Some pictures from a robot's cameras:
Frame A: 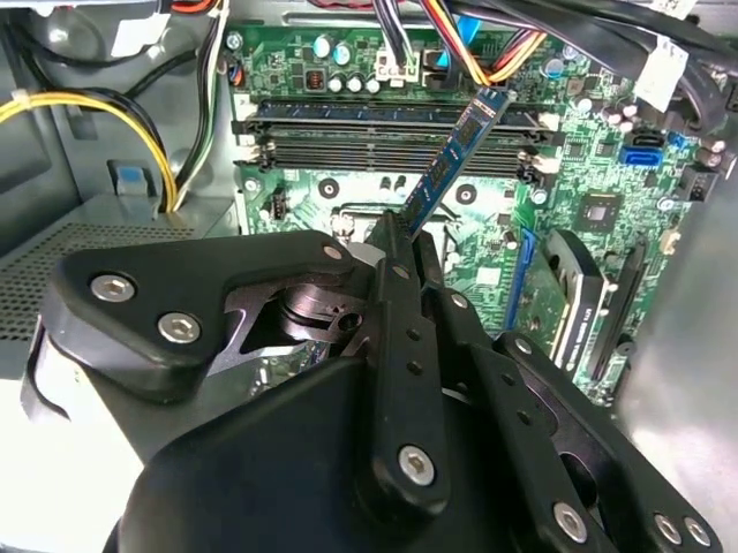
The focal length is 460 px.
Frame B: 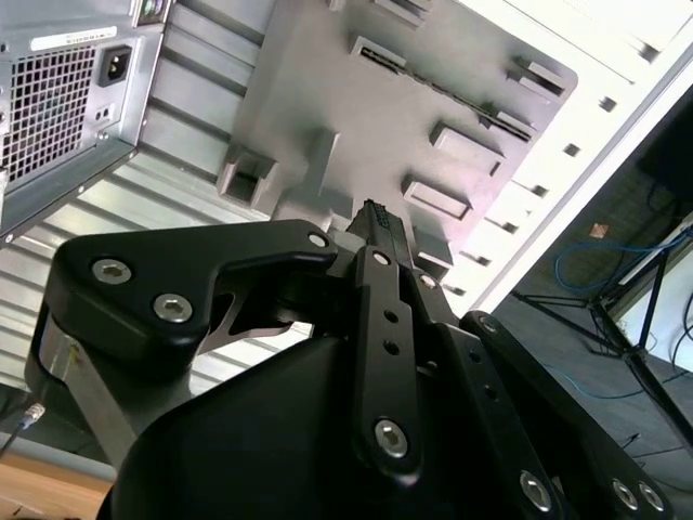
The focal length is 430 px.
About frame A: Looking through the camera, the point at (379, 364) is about 8 centimeters away.
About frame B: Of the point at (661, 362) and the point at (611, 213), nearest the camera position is the point at (611, 213).
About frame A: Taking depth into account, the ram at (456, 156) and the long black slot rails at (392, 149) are 9 centimeters apart.
